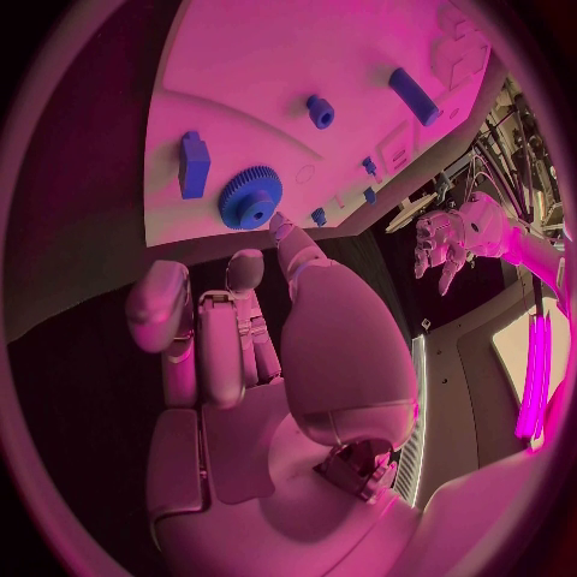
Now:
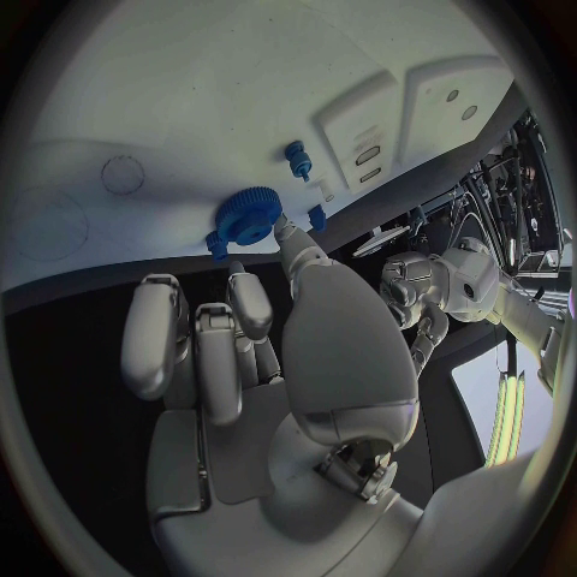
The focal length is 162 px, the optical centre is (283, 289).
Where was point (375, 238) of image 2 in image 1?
[406, 210]
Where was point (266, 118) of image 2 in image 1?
[361, 151]
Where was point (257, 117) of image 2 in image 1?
[359, 151]
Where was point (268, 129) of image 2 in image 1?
[360, 154]
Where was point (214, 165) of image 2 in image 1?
[337, 171]
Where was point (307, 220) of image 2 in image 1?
[362, 197]
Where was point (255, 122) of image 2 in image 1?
[357, 153]
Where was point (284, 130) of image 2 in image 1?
[365, 154]
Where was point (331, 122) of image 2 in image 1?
[384, 147]
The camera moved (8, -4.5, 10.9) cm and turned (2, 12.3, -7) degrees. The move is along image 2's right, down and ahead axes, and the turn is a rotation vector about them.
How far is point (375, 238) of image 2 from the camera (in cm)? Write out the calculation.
Same point in image 1: (406, 210)
Lens distortion: too large to triangulate
Depth ≈ 126.5 cm
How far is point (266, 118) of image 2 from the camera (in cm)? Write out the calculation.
Same point in image 1: (361, 151)
Lens distortion: too large to triangulate
Depth ≈ 6.4 cm
